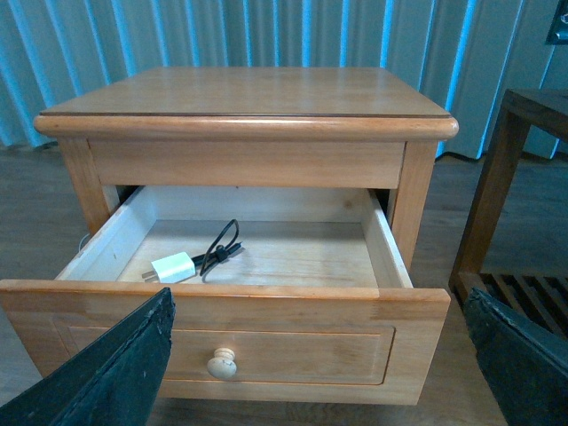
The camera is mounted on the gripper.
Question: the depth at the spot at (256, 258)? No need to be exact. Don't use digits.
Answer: Forty-nine centimetres.

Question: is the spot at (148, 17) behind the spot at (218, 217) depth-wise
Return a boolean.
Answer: True

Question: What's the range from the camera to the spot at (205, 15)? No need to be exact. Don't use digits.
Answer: One hundred thirty-eight centimetres.

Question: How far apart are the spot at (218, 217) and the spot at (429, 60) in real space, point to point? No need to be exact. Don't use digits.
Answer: One hundred twenty-eight centimetres.

